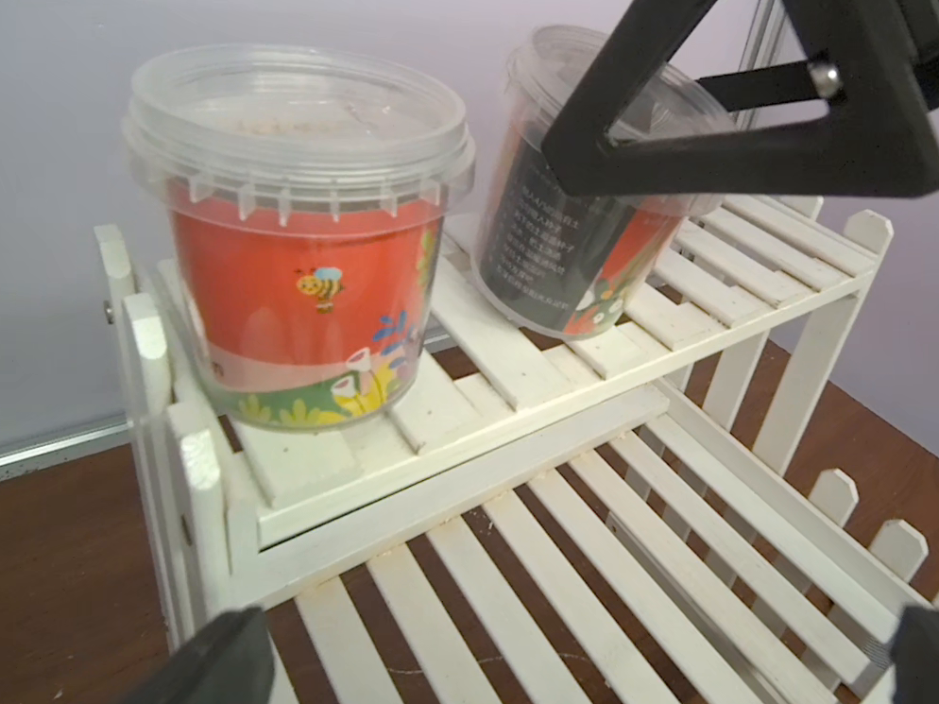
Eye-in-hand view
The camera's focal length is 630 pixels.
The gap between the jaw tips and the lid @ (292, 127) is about 9.5 cm.
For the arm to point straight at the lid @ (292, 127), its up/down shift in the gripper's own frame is 5.5 cm up.
